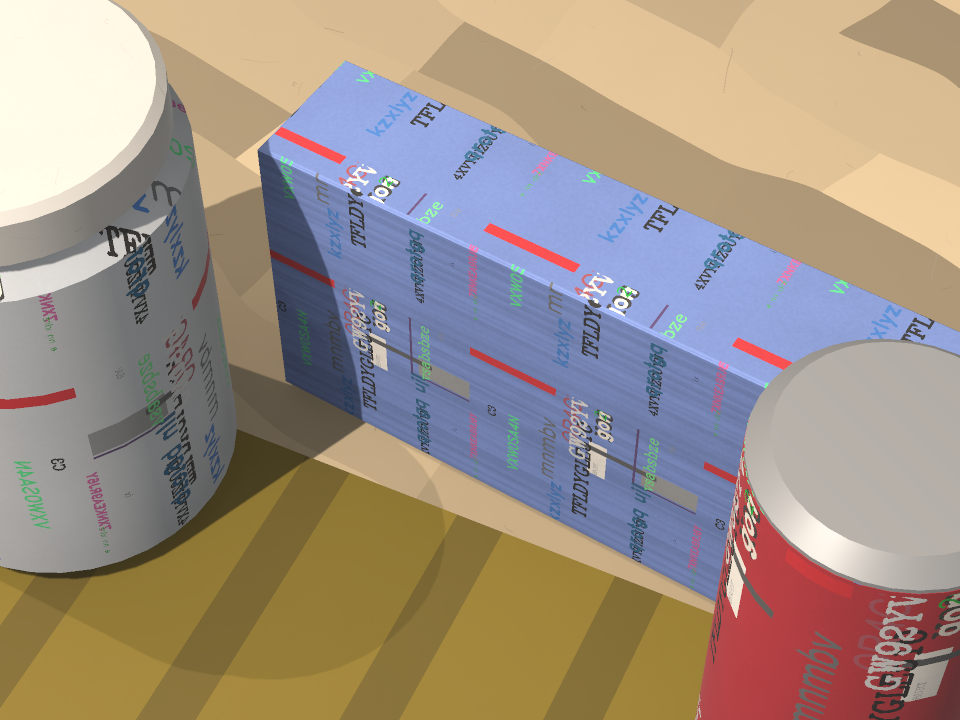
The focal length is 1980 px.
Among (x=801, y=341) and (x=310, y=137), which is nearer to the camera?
(x=801, y=341)

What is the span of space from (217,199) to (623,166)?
0.115m

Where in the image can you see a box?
(538, 316)

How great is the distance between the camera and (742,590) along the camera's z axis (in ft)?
1.162

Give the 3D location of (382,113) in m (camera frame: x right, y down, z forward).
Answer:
(-0.022, -0.056, 0.455)

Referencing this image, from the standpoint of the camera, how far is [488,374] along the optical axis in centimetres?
45.9

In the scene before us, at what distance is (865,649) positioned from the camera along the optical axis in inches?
13.30

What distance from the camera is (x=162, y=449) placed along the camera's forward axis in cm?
45.3

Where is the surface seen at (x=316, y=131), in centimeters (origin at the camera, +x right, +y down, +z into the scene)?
(-3.7, -5.2, 45.1)

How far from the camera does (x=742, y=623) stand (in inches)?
14.16

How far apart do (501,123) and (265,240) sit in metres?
0.080

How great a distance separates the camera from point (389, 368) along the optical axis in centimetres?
48.1

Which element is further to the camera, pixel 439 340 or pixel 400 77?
pixel 400 77

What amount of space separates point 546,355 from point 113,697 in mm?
128

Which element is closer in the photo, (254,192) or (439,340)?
(439,340)

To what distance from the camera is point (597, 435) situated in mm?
451

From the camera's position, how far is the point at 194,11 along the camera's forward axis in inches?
23.88

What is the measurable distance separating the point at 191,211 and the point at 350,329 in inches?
2.67
